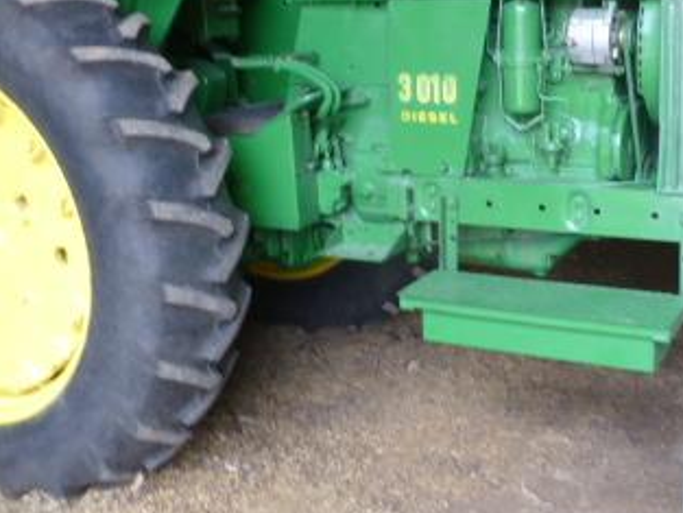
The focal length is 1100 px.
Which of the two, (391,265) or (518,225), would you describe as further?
(391,265)

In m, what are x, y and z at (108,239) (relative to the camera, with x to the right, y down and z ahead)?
(-0.49, -0.04, 2.37)

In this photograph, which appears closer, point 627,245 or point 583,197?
point 583,197

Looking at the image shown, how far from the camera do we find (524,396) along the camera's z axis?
322 cm

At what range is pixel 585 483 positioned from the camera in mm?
2689

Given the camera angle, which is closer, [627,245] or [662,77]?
[662,77]

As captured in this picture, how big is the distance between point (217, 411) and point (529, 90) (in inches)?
51.7

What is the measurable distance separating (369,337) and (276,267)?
0.42 meters

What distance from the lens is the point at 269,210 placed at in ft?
9.12

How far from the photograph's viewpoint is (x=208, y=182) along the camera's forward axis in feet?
7.78

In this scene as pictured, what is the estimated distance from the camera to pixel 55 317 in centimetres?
263

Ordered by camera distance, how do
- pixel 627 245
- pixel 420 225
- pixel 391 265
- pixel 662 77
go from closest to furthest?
pixel 662 77, pixel 420 225, pixel 391 265, pixel 627 245

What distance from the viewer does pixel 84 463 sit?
2.52 metres

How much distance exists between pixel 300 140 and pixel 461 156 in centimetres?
41

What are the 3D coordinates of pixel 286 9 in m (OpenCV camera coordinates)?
(-0.16, -0.72, 3.23)

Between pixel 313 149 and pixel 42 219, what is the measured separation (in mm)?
666

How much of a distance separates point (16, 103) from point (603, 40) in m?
1.28

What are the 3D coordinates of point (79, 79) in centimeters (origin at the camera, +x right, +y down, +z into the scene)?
(-54, -37, 235)

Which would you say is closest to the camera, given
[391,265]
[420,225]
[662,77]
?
[662,77]

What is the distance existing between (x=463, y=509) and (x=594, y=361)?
1.88 ft

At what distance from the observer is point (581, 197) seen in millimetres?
2422

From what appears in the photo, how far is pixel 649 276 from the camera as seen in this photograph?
429 cm

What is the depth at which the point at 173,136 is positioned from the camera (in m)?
2.35
